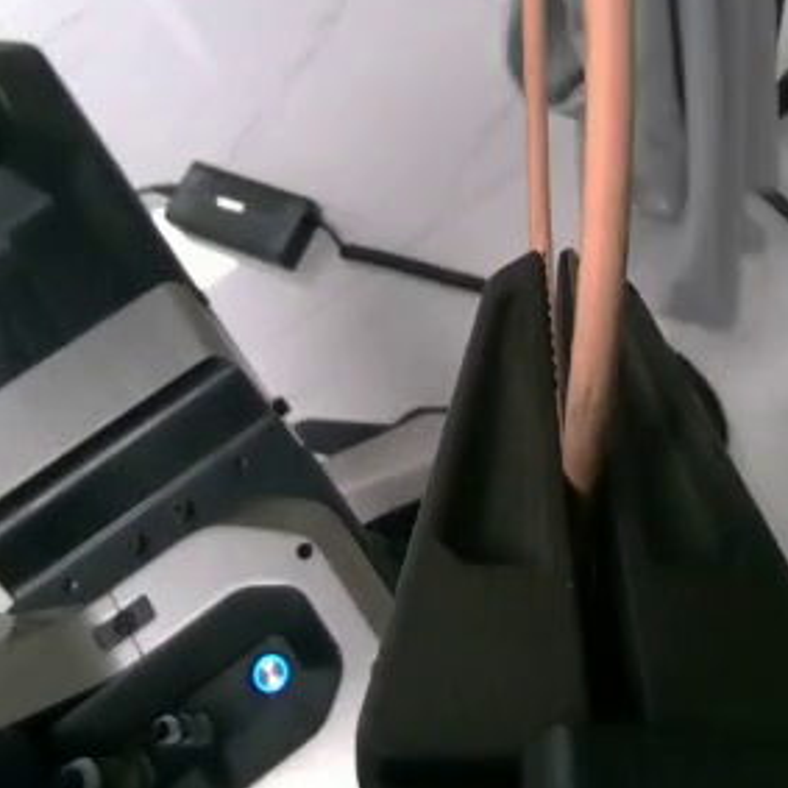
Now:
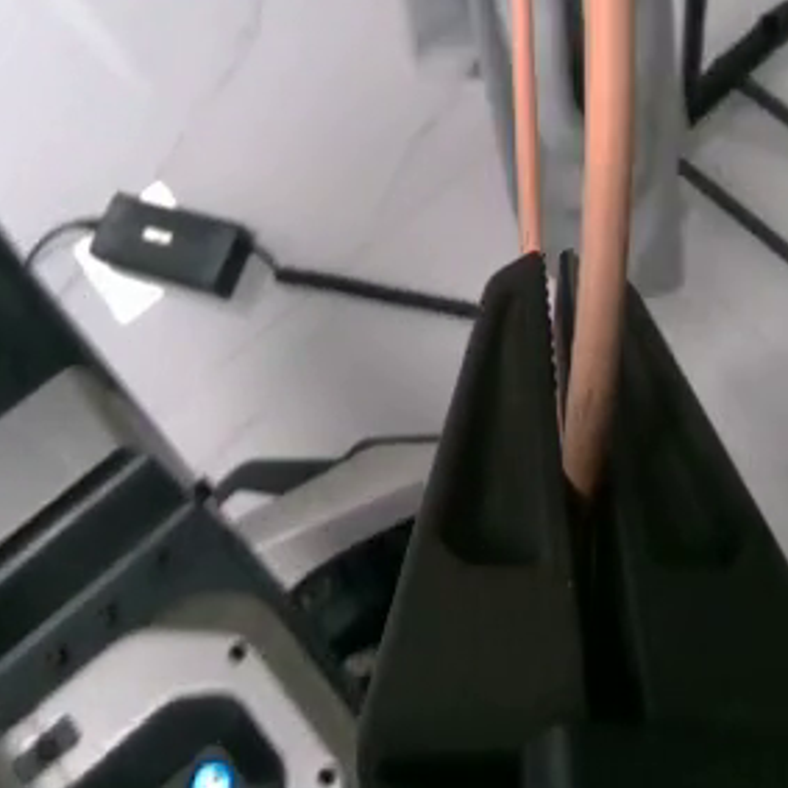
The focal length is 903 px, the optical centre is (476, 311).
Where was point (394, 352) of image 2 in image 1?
[448, 332]
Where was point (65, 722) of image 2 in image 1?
[141, 601]
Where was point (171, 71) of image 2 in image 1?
[254, 49]
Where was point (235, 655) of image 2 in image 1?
[301, 555]
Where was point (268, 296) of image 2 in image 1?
[332, 270]
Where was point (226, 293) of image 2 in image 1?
[292, 265]
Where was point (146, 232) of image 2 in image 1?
[219, 201]
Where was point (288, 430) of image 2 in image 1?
[343, 397]
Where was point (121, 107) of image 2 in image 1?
[204, 81]
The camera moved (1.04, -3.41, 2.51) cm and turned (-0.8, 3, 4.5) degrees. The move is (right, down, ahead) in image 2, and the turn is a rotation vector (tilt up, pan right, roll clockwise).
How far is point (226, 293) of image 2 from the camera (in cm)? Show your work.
Match in image 1: (292, 265)
Lens distortion: small
Corrected for the turn = (292, 265) rotated by (0.8, -3, -4.5) degrees = (238, 268)
Shift in y = 268 − 293 = -25 px
Pixels from centre = 268 − 311 = -43 px
Depth = (focal length × move down − pixels from centre × move ahead) ÷ shift = (903 × (-3.41) − (-43) × 2.51) ÷ (-25) = (-3079.23 − (-107.93)) ÷ (-25) = -2971.3 ÷ (-25) = 118.9 cm
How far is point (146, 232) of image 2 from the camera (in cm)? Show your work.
Match in image 1: (219, 201)
Lens distortion: small
Corrected for the turn = (219, 201) rotated by (0.8, -3, -4.5) degrees = (158, 209)
Shift in y = 209 − 232 = -23 px
Pixels from centre = 209 − 311 = -102 px
Depth = (focal length × move down − pixels from centre × move ahead) ÷ shift = (903 × (-3.41) − (-102) × 2.51) ÷ (-23) = (-3079.23 − (-256.02)) ÷ (-23) = -2823.21 ÷ (-23) = 122.7 cm
